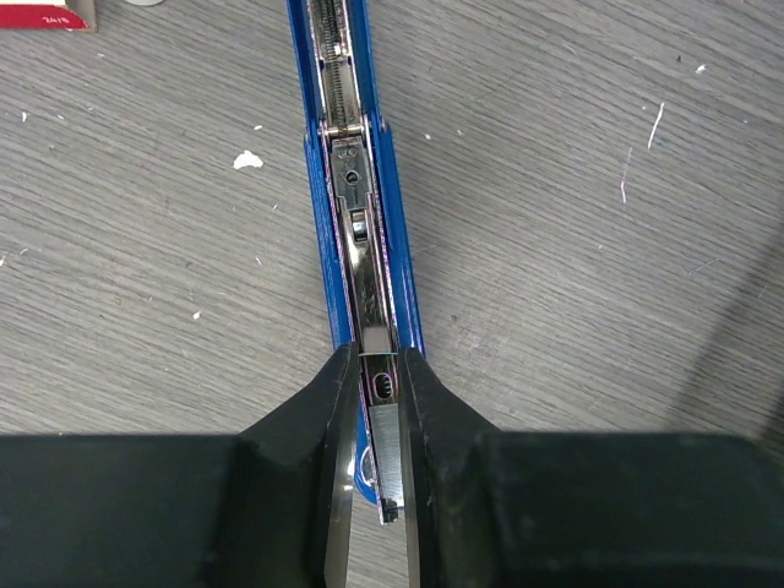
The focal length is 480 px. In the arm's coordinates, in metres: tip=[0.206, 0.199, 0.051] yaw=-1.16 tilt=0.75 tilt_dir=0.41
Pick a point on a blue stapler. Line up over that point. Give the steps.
Blue stapler: at (349, 150)
Going straight down, the gripper lands at: (378, 351)
Error right in the picture ≈ -0.010 m
Error up in the picture ≈ 0.064 m
Picture right, in the arm's axes = (cos(yaw), sin(yaw)) = (cos(-1.16), sin(-1.16)) = (0.399, -0.917)
Picture up, in the arm's axes = (-sin(yaw), cos(yaw)) = (0.917, 0.399)
Move = error right × picture right + error up × picture up = -0.010 × (0.399, -0.917) + 0.064 × (0.917, 0.399) = (0.055, 0.035) m
Target = tip + move = (0.206, 0.199) + (0.055, 0.035) = (0.261, 0.234) m
Length of the move = √(0.055² + 0.035²) = 0.065 m
Lined up before moving (within 0.02 m)? 0.065 ≥ 0.02, so no
